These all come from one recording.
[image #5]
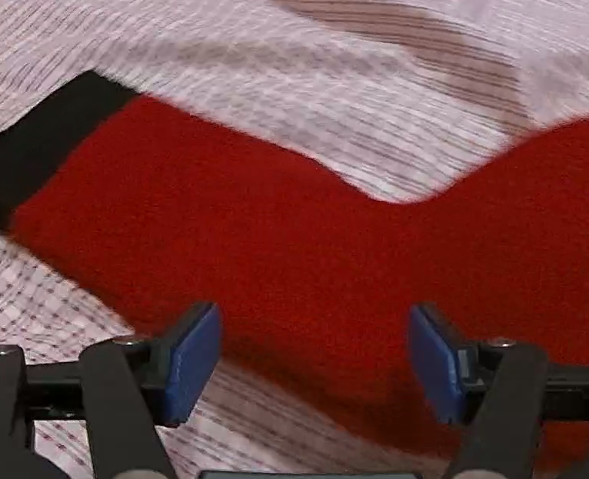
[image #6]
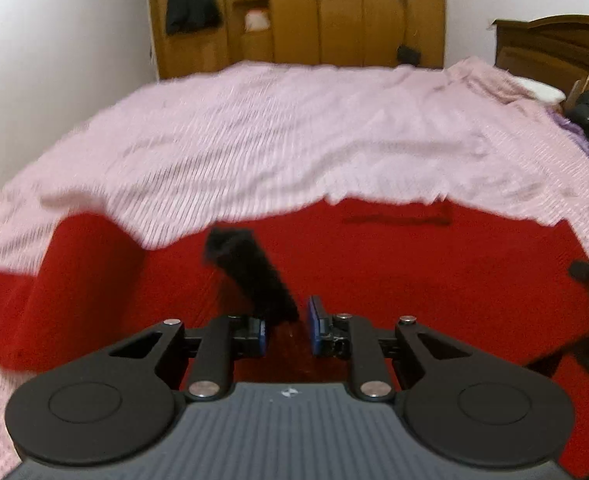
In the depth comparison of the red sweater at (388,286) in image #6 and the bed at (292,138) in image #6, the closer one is the red sweater.
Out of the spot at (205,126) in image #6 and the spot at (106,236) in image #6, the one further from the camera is the spot at (205,126) in image #6.
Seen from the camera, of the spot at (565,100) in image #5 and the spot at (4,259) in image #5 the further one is the spot at (565,100) in image #5.
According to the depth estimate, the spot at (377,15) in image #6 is 1841 millimetres from the camera.
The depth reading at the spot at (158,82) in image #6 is 2716 millimetres.
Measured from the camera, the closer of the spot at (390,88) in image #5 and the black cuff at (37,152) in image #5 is the black cuff at (37,152) in image #5.
